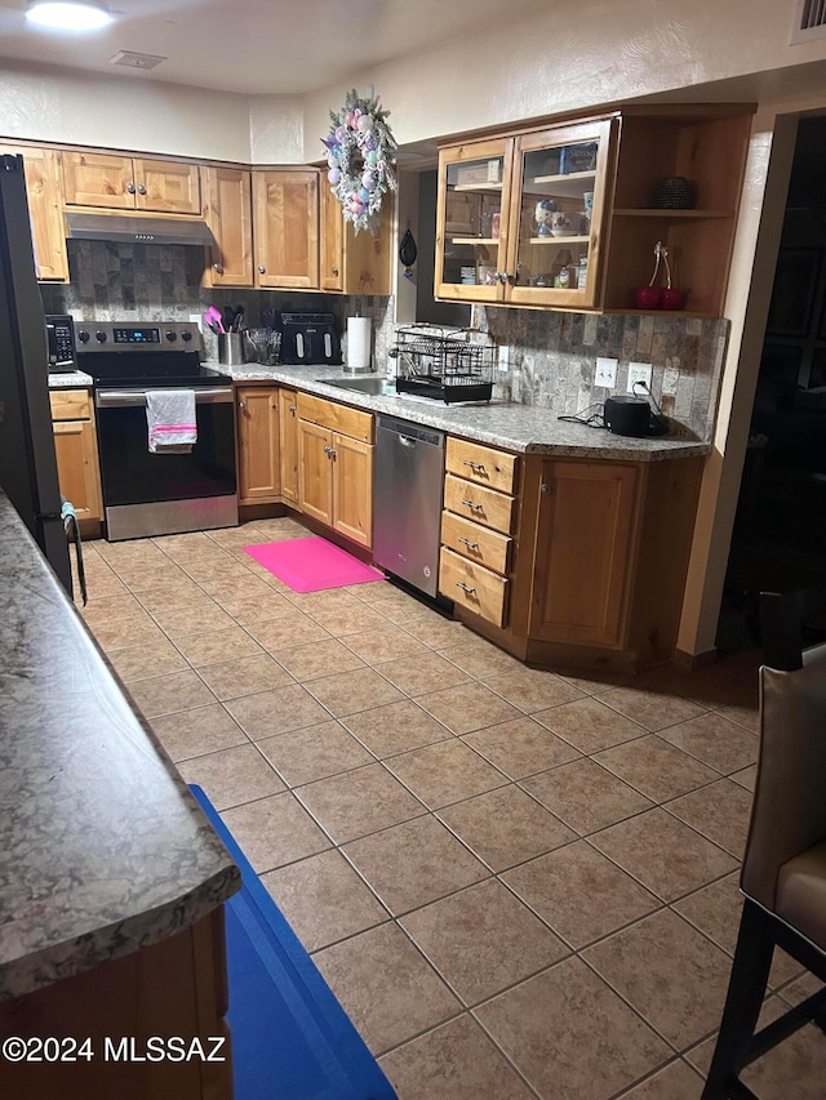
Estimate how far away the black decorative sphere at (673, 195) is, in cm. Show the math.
Edge pixels: (654, 194), (698, 194)
Physical span ~ 16.1 cm
Span in the image = 698 - 654 = 44 px
Focal length ~ 830 px
Depth = focal length * physical span / span in the image = 830 * 16.1 / 44 = 303.7 cm
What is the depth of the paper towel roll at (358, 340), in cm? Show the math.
Edge pixels: (359, 316), (358, 372)
Physical span ~ 33.7 cm
Span in the image = sqrt((359 - 358)**2 + (372 - 316)**2) = 56 px
Depth = focal length * physical span / span in the image = 830 * 33.7 / 56 = 499.5 cm
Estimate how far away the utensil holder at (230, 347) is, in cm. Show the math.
Edge pixels: (232, 331), (232, 366)
Physical span ~ 21.7 cm
Span in the image = 366 - 331 = 35 px
Depth = focal length * physical span / span in the image = 830 * 21.7 / 35 = 514.6 cm
